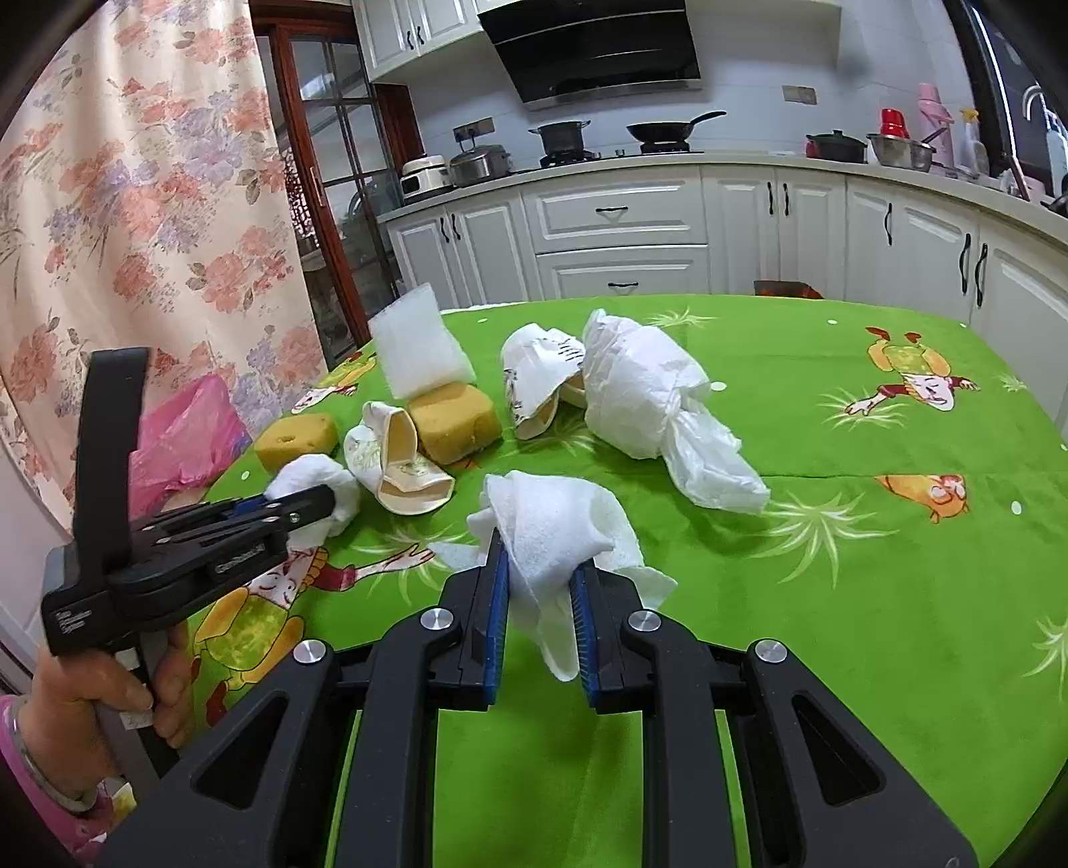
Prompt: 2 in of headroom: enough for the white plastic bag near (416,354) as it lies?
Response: nope

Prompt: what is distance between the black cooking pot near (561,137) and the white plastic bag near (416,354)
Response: about 70.1 in

